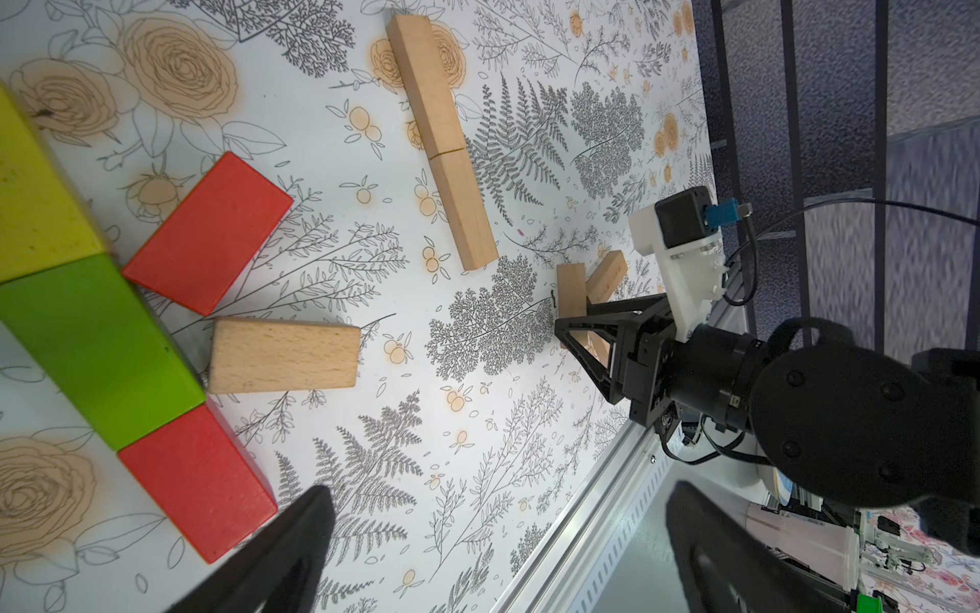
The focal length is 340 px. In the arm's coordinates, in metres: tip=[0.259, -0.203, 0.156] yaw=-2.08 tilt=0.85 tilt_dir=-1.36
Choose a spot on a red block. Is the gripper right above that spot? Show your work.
Red block: at (195, 254)
Where the gripper would land: (340, 407)
Gap right in the image ≈ -0.065 m
Gap up in the image ≈ 0.071 m
Image right, in the arm's axes = (cos(yaw), sin(yaw)) = (cos(-2.08), sin(-2.08)) = (-0.487, -0.873)
Image up, in the arm's axes = (-sin(yaw), cos(yaw)) = (0.873, -0.487)
Move = gap right · image right + gap up · image up = -0.065 · (-0.487, -0.873) + 0.071 · (0.873, -0.487) = (0.094, 0.022) m
Goal = tip + move = (0.259, -0.203) + (0.094, 0.022) = (0.353, -0.181) m
Distance to move = √(0.094² + 0.022²) = 0.097 m
Lined up (within 0.02 m)? 0.097 ≥ 0.02, so no
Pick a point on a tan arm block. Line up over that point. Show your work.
Tan arm block: at (267, 356)
Where the gripper would land: (340, 407)
Gap right in the image ≈ -0.040 m
Gap up in the image ≈ 0.032 m
Image right, in the arm's axes = (cos(yaw), sin(yaw)) = (cos(-2.08), sin(-2.08)) = (-0.487, -0.873)
Image up, in the arm's axes = (-sin(yaw), cos(yaw)) = (0.873, -0.487)
Move = gap right · image right + gap up · image up = -0.040 · (-0.487, -0.873) + 0.032 · (0.873, -0.487) = (0.047, 0.019) m
Goal = tip + move = (0.259, -0.203) + (0.047, 0.019) = (0.306, -0.184) m
Distance to move = √(0.047² + 0.019²) = 0.051 m
Lined up before the move (within 0.02 m)? 0.051 ≥ 0.02, so no
